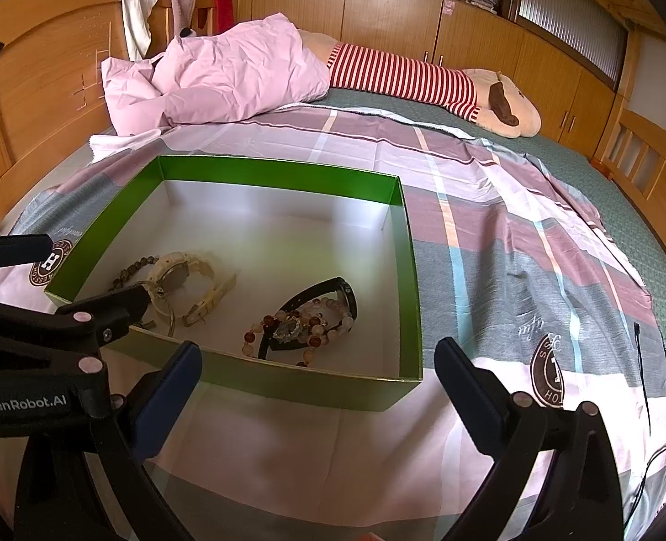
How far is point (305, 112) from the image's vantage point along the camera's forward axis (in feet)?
1.862

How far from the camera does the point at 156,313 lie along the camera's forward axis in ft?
0.691

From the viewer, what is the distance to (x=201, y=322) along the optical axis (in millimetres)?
215

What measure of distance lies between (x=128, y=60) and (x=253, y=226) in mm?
638

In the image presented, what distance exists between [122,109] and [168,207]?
0.310m

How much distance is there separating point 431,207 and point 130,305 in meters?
0.360

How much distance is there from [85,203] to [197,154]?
20.9 cm

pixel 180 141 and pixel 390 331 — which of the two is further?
pixel 180 141

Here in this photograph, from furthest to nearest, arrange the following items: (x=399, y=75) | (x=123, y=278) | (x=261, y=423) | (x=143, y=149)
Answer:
(x=399, y=75)
(x=143, y=149)
(x=123, y=278)
(x=261, y=423)

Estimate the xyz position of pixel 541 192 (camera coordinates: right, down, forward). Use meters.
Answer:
(0.450, -0.162, 0.465)

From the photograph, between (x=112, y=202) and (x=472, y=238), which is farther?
(x=472, y=238)

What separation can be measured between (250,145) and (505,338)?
465 millimetres

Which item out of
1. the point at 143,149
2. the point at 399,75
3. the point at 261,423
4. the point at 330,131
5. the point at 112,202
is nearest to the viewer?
the point at 261,423

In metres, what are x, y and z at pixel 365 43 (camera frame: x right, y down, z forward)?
(0.140, -0.885, 0.834)

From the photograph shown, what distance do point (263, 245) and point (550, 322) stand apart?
33.1 centimetres

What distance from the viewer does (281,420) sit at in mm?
175

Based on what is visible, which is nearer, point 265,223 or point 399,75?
point 265,223

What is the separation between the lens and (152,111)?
37.3 centimetres

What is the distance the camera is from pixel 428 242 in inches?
12.36

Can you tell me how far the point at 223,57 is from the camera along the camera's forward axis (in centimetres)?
45.6

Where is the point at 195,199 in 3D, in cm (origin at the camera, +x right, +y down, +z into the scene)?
(-16.3, -8.4, 30.0)

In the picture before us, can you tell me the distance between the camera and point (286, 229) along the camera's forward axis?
299mm

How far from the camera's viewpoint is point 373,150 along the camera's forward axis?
0.466 m
